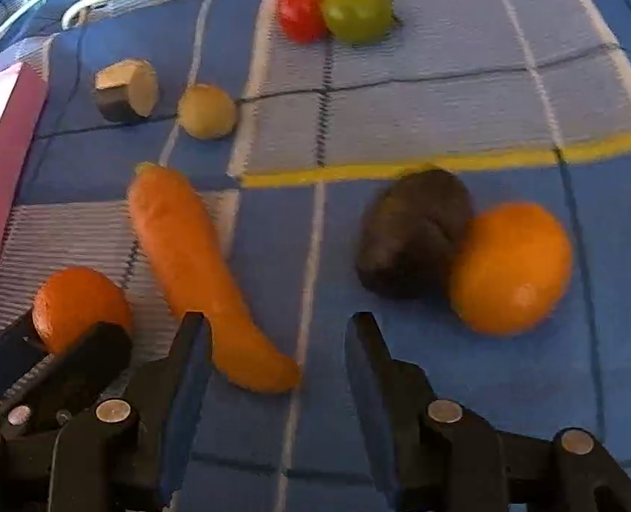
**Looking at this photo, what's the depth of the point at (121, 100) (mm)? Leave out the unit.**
204

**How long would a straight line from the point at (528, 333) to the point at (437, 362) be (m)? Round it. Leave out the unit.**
0.03

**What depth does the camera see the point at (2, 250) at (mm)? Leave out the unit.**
208

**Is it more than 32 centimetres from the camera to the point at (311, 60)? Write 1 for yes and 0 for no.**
0

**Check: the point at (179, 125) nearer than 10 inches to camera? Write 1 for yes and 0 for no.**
1

